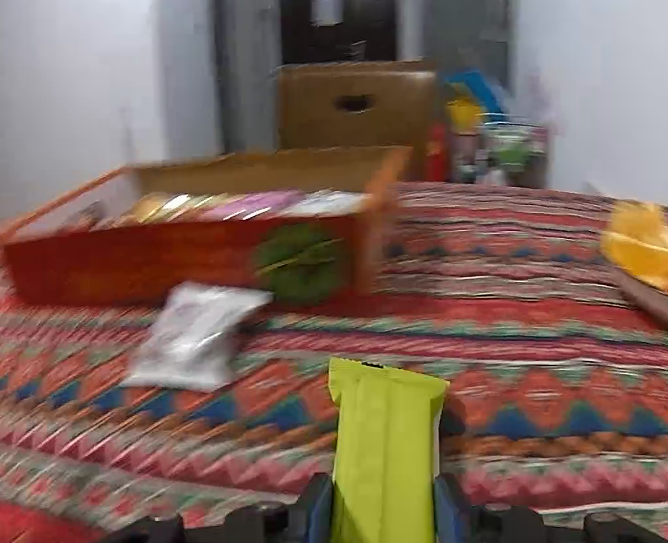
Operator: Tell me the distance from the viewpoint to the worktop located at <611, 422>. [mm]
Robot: 199 millimetres
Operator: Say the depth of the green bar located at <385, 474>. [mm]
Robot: 134 millimetres
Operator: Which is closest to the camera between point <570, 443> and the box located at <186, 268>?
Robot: point <570, 443>
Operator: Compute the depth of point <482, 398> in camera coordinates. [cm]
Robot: 22.6 centimetres
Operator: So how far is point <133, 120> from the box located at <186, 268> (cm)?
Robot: 275.3 centimetres
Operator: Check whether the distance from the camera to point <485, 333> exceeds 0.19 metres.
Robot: yep
